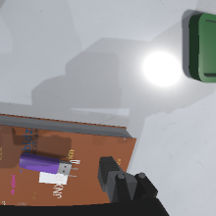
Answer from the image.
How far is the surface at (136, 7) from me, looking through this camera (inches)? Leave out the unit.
7.6
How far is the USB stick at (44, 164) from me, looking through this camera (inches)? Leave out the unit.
6.8
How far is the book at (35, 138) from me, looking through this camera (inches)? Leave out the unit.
6.8
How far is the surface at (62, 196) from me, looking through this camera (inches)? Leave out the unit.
7.9
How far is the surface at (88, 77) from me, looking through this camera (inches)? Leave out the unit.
7.9
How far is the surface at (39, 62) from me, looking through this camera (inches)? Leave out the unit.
7.2
